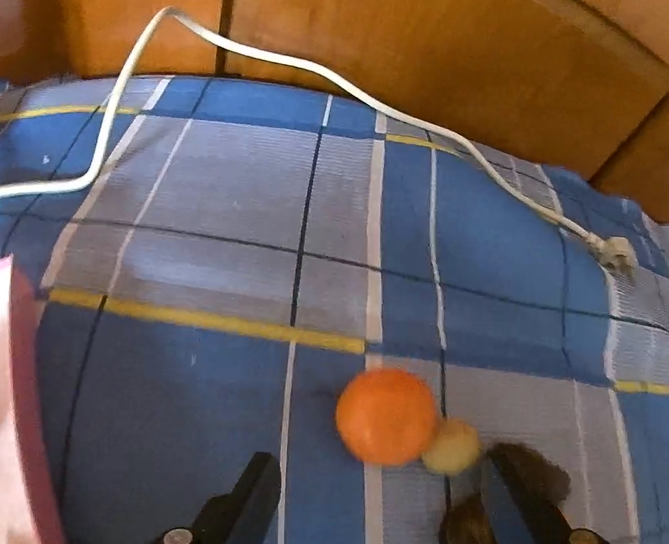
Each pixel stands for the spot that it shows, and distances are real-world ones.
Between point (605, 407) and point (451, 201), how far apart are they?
0.171 m

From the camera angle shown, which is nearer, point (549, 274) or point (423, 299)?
point (423, 299)

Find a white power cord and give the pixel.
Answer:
[280, 62]

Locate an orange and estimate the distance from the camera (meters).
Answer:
[386, 415], 0.141 meters

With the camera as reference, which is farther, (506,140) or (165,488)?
(506,140)

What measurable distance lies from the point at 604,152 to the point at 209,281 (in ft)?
1.279

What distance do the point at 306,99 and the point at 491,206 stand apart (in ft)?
0.513

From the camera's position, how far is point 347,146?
0.880 feet

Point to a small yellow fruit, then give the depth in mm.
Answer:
(451,445), 153 mm

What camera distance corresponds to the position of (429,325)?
20.8 cm

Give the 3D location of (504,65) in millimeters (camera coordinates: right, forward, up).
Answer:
(135, 288, 184)

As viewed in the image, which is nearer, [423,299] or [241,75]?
[423,299]

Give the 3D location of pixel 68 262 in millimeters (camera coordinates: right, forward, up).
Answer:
(-140, 177, 13)

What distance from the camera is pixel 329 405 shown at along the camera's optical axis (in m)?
0.171

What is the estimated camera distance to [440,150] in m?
0.269

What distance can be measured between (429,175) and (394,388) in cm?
16.3

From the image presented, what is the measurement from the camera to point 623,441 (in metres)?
0.193

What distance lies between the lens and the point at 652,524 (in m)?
0.159

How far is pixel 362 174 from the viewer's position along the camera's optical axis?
0.258 m

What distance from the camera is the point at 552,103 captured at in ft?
1.009
